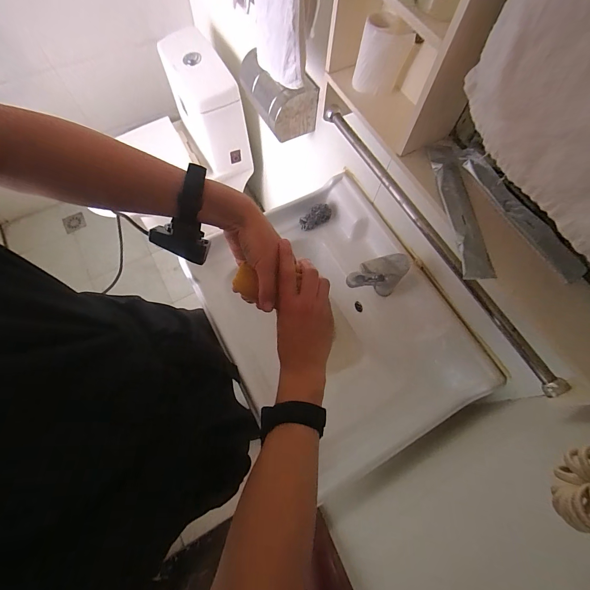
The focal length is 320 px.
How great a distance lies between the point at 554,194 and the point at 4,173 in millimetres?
517

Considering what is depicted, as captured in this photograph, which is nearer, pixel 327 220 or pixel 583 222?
pixel 583 222

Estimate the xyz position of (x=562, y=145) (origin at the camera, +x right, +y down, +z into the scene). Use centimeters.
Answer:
(23.5, -13.1, 28.1)

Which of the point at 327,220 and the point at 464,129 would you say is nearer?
the point at 464,129

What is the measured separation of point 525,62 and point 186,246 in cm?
37.6

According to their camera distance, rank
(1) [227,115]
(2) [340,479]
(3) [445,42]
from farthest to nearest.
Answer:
(1) [227,115] > (2) [340,479] > (3) [445,42]

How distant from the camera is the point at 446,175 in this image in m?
0.465

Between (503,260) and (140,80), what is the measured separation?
1594mm

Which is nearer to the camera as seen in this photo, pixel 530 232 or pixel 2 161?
pixel 2 161

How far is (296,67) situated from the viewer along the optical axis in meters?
0.595

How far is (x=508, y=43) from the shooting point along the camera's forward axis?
280mm

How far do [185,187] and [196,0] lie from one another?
4.099 feet

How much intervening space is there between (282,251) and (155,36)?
1414 millimetres

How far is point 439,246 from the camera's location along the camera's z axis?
1.707 ft

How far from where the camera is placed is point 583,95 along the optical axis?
247mm

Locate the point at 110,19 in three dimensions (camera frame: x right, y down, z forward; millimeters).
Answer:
(-714, -1067, 1238)

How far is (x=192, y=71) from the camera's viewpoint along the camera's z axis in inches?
40.68

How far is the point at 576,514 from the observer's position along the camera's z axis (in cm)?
18.3

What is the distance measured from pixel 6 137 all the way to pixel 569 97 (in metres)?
0.473

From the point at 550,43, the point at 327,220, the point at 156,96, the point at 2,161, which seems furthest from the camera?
the point at 156,96

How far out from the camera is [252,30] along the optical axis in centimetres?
106.6

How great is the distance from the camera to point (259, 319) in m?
0.752

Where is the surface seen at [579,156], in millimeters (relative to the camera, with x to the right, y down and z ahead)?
(244, -119, 275)
